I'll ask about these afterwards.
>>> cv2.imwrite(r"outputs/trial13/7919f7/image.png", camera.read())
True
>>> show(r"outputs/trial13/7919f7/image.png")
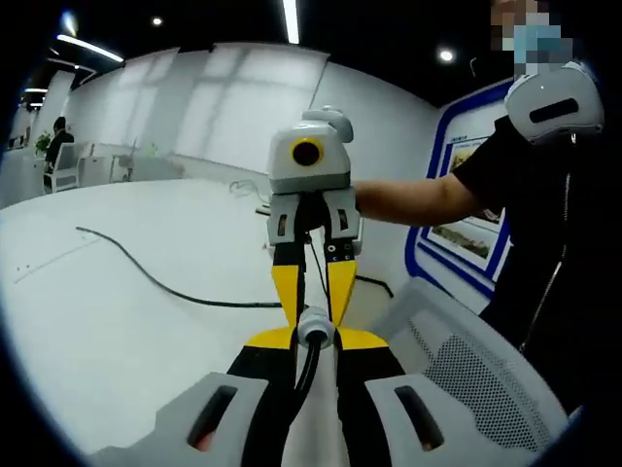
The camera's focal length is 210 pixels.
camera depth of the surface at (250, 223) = 0.805 m.
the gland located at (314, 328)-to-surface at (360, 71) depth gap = 1.812 m.
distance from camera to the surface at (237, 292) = 0.351 m.
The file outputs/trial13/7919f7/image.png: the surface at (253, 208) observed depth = 1.134 m.
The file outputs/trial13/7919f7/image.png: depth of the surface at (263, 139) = 2.161 m.
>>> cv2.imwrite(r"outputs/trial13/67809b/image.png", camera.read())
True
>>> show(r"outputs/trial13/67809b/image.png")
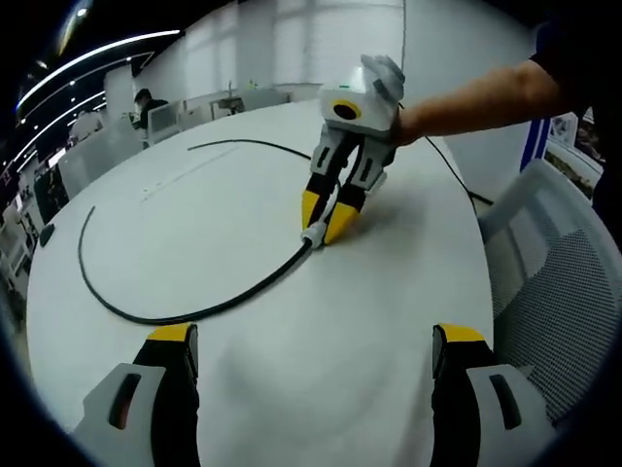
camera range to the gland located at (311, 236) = 0.210 m.
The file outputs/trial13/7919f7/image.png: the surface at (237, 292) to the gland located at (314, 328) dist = 0.283 m.
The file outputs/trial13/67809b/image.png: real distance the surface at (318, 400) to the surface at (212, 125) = 1.122 m.
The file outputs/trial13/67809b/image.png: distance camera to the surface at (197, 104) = 2.879 m.
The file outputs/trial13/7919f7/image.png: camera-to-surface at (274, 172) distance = 0.170 m.
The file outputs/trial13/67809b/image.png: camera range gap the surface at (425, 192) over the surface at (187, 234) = 0.096 m.
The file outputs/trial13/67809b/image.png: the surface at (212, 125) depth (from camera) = 0.841 m.
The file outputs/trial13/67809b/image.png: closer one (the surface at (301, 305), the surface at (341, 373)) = The surface at (341, 373).
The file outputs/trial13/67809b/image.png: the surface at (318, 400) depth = 0.105 m.
